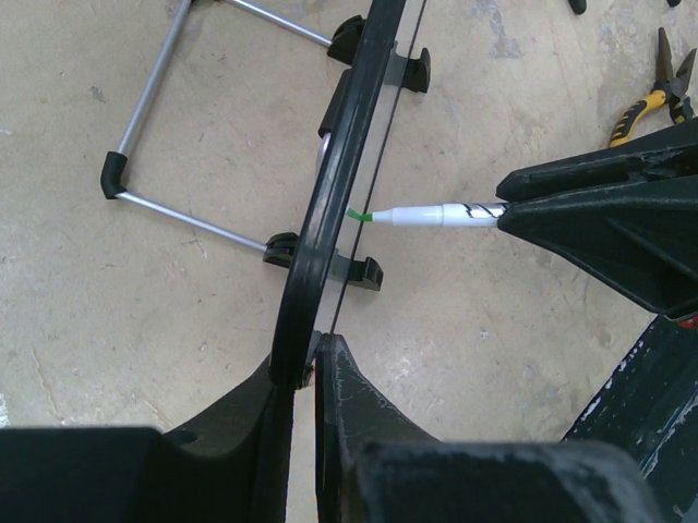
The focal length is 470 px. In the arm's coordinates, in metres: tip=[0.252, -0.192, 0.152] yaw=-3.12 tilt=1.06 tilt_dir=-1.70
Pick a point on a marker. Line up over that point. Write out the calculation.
Marker: at (452, 215)
Where the gripper would land: (260, 350)
Offset right in the picture ≈ 0.061 m
Offset up in the picture ≈ 0.053 m
Picture right, in the arm's axes = (cos(yaw), sin(yaw)) = (cos(-3.12), sin(-3.12)) = (-1.000, -0.022)
Picture up, in the arm's axes = (-sin(yaw), cos(yaw)) = (0.022, -1.000)
Move = offset right · picture right + offset up · picture up = 0.061 · (-1.000, -0.022) + 0.053 · (0.022, -1.000) = (-0.060, -0.054) m
Target = tip + move = (0.252, -0.192) + (-0.060, -0.054) = (0.192, -0.246) m
Length of the move = √((-0.060)² + (-0.054)²) = 0.081 m
Lined up to begin with (within 0.02 m)? 0.081 ≥ 0.02, so no
